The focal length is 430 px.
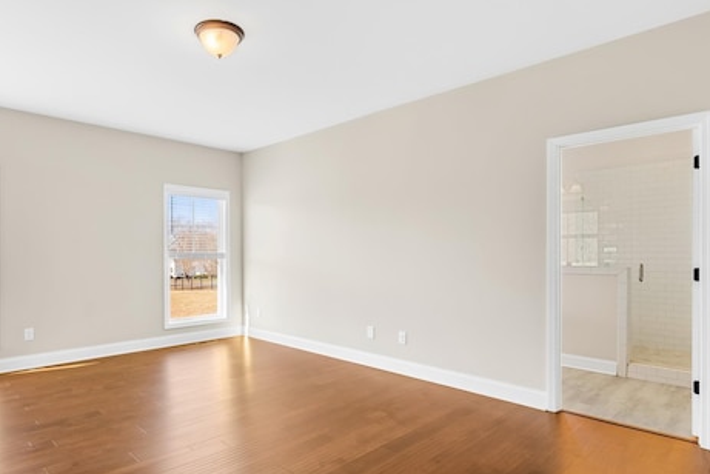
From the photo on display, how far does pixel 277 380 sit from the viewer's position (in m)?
4.03

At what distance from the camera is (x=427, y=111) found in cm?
432

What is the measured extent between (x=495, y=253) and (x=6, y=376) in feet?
15.7

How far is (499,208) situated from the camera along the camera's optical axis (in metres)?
3.79

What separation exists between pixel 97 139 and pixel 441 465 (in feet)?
16.2

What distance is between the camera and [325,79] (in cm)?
379

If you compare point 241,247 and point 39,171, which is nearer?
point 39,171

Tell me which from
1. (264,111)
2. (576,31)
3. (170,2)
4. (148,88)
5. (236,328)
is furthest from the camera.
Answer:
(236,328)

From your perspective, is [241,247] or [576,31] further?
[241,247]

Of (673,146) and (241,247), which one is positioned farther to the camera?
(241,247)

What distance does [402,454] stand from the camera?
2.60m

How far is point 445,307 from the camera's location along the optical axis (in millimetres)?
4088

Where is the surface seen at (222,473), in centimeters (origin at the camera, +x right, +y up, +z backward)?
(-74, -132, -228)

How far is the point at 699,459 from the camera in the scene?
8.75 ft

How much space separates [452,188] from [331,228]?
1.62 meters

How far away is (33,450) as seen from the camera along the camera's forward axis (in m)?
2.47

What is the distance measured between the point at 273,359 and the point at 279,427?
193 centimetres

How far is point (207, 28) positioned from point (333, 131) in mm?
2497

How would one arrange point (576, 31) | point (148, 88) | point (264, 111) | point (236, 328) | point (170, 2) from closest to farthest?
1. point (170, 2)
2. point (576, 31)
3. point (148, 88)
4. point (264, 111)
5. point (236, 328)

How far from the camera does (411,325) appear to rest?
14.3 feet

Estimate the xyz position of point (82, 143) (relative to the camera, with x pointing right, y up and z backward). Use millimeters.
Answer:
(-3124, 1059, -4775)

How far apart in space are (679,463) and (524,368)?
1.12 m

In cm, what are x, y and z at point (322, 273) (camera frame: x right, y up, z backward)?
(-41, -45, -526)
